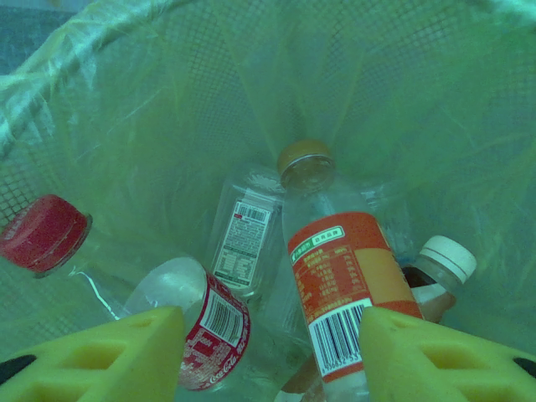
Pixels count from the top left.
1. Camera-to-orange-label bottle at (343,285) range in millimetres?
Depth: 155 millimeters.
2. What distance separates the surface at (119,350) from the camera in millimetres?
Maybe 69 millimeters.
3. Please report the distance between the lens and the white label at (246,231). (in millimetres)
Estimated at 245 millimeters.
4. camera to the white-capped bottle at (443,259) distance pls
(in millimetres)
Somewhere near 206 millimeters.
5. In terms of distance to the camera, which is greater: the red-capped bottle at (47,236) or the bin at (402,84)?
It's the bin.
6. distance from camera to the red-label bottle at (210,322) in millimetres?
Roughly 168 millimeters from the viewpoint.
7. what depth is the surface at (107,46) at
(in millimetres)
Roughly 130 millimeters.
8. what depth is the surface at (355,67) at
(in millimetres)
About 165 millimeters.
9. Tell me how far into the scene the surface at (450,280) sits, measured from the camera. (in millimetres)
It's roughly 203 millimeters from the lens.
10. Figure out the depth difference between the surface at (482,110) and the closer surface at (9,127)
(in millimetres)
Estimated 22 millimeters.
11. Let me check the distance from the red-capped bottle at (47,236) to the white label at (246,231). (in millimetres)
138 millimeters or so.
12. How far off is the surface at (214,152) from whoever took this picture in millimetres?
Close to 225 millimeters.
